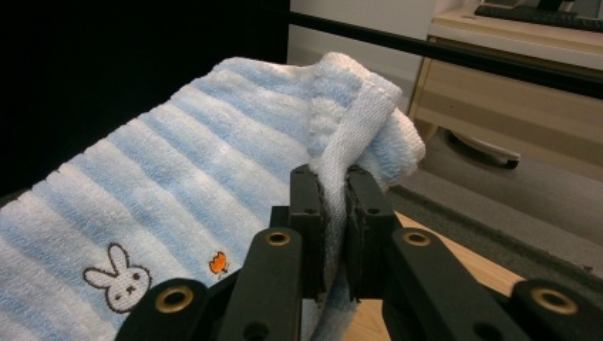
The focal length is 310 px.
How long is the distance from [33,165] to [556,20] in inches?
71.78

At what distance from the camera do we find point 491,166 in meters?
1.634

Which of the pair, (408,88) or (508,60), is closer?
(508,60)

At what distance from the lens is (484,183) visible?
4.982ft

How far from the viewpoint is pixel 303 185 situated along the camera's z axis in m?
0.092

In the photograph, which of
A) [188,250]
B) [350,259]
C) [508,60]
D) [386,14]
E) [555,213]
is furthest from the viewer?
[555,213]

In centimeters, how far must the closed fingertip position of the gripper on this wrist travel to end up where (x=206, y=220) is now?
5.2

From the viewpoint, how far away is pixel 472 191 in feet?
4.815

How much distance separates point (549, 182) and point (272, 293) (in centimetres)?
196.2

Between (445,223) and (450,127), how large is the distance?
16.13 inches

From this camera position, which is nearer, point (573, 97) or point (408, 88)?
point (573, 97)

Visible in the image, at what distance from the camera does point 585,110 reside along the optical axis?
1.007m

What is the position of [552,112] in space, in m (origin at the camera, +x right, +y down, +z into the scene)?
(0.872, -0.198, 1.063)

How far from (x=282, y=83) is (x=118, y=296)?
125 mm

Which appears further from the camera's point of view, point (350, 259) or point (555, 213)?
point (555, 213)

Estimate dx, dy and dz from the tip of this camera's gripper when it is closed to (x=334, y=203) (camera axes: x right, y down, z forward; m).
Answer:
(0.001, 0.004, -0.019)

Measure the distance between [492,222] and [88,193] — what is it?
150.6 cm

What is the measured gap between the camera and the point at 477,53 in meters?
0.857

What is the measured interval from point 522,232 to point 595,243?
0.896 ft

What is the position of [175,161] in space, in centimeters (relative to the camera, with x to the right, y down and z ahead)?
(-5.8, -0.4, 14.4)

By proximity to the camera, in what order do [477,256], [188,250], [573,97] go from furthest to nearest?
[573,97]
[477,256]
[188,250]

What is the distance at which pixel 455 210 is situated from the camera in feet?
4.470

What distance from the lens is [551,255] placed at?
46.87 inches

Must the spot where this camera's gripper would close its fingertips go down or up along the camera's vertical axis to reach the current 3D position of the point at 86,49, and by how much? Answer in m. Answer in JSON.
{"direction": "up", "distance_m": 0.344}

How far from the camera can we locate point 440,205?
4.566ft

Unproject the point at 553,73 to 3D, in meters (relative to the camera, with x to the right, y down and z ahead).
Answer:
(0.634, -0.243, 0.769)

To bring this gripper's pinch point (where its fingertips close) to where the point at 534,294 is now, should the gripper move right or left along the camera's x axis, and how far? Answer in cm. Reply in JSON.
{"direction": "right", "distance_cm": 3.3}
